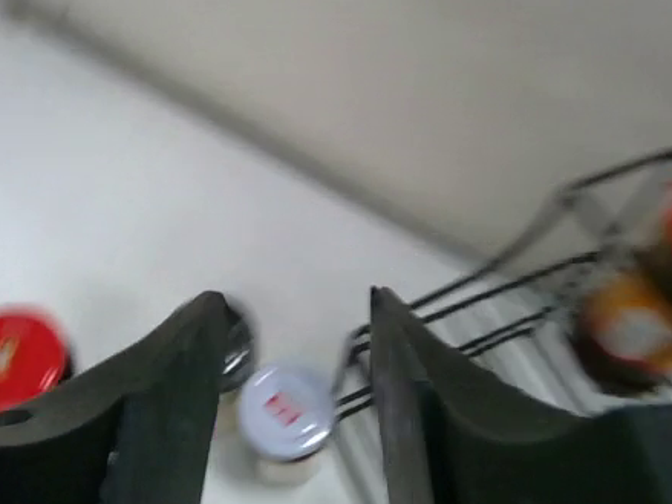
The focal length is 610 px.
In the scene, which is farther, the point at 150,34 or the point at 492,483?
the point at 150,34

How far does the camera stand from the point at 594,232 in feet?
1.570

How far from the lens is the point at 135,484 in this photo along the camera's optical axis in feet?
0.249

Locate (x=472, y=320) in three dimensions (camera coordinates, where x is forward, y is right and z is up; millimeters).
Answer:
(537, 119, -60)

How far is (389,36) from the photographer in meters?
0.451

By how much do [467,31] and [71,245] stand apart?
382mm

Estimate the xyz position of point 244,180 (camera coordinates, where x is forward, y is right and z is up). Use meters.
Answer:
(0.597, -0.091, 0.072)

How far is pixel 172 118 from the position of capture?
0.632m

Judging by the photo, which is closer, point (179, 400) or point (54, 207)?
point (179, 400)

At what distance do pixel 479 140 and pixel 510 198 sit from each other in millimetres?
59

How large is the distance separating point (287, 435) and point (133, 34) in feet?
1.513

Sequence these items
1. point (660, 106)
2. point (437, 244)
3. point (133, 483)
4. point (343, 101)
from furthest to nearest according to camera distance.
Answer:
point (437, 244)
point (343, 101)
point (660, 106)
point (133, 483)

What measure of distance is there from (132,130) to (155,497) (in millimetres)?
587

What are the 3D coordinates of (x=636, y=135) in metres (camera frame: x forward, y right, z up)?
(0.407, 0.201, 0.078)

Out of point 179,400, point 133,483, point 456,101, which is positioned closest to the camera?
point 133,483

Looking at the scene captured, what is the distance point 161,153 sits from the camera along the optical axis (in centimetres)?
60.4

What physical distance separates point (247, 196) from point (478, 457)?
21.61 inches

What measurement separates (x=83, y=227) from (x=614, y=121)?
1.470 ft

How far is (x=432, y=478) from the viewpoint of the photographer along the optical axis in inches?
2.75

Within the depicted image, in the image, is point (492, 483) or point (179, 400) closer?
point (492, 483)

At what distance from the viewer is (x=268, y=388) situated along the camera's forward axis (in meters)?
0.389

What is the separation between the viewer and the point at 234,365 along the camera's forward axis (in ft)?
1.244

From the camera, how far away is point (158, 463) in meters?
0.086
